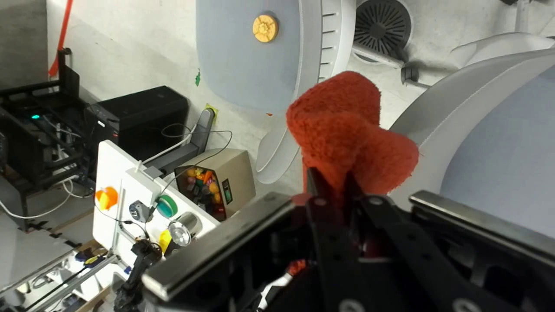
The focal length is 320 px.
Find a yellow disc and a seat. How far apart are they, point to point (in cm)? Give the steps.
Yellow disc: at (265, 28), depth ≈ 89.9 cm
Seat: at (243, 69), depth ≈ 100.2 cm
Gap across the image ≈ 11.6 cm
Depth gap = 100.2 - 89.9 = 10.3 cm
Total distance = √(gap across the image² + depth gap²) = √(11.6² + 10.3²) = 15.5 cm
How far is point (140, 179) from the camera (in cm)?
111.6
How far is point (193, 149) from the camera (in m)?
1.750
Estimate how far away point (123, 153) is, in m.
1.179
